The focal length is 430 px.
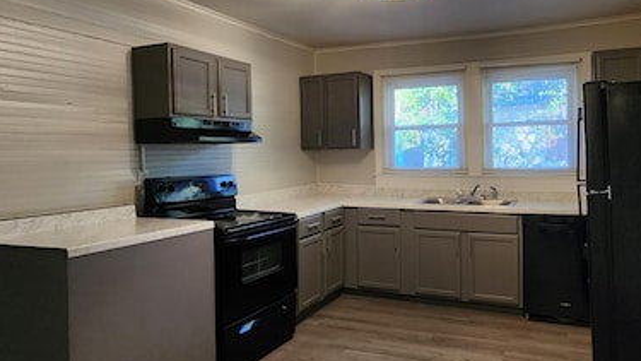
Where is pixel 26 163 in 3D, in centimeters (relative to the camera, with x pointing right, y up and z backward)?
(-149, 10, -263)

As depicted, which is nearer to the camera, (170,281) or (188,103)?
(170,281)

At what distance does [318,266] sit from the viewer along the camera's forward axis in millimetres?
3898

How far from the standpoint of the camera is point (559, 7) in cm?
315

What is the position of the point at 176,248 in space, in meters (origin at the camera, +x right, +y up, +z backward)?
(-0.72, -0.35, -2.52)

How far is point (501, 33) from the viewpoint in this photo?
388 cm

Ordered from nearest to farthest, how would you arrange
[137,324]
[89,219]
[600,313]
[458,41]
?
[600,313], [137,324], [89,219], [458,41]

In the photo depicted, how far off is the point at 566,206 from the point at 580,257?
1.71 ft

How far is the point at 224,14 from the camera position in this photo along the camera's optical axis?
3743mm

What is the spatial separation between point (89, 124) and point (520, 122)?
3.44m

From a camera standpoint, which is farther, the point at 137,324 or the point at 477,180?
the point at 477,180

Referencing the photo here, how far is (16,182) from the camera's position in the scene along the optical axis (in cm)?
259

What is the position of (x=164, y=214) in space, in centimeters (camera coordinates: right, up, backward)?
(-98, -22, -317)

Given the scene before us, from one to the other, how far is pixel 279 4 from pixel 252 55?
2.60 ft

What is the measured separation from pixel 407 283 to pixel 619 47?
2.84 metres

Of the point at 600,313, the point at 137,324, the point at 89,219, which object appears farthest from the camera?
the point at 89,219

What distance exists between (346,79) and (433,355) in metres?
2.76

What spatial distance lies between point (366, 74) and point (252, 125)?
1.45 m

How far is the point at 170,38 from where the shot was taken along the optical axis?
3.38 m

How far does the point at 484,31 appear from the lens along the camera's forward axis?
3.88m

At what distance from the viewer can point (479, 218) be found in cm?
355

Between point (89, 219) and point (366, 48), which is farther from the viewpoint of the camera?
point (366, 48)

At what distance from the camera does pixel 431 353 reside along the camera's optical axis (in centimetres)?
297
